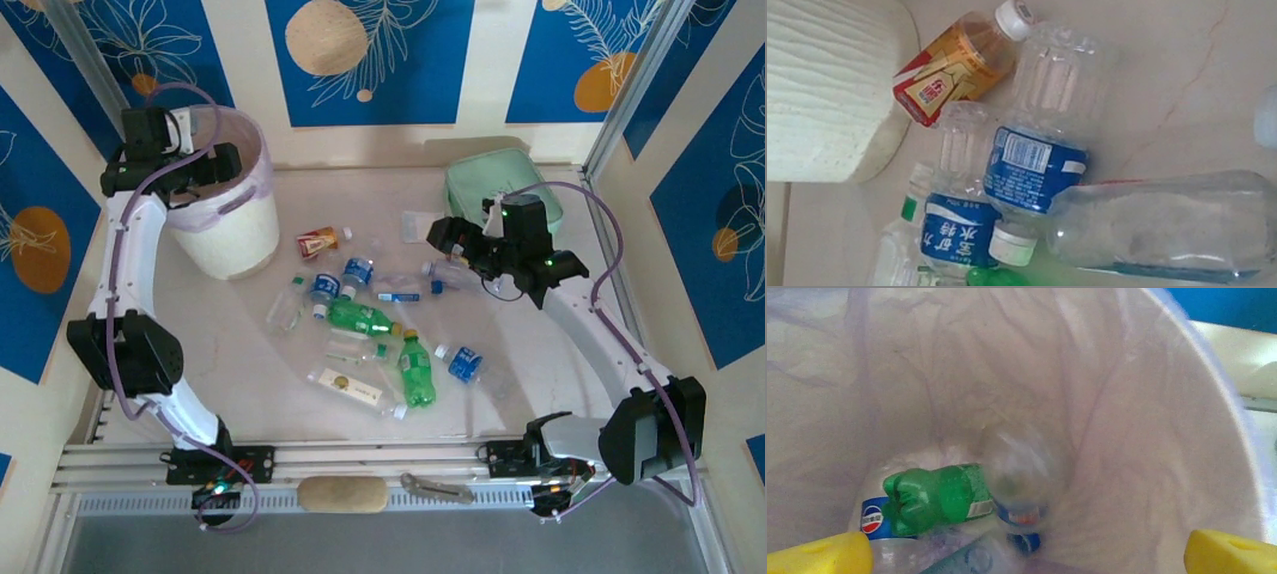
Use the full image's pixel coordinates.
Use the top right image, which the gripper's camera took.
Would you mind estimating how wide the red-brown labelled bottle seen at (954, 62) is (cm)? Format: JSON
Answer: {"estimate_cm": 5.8}
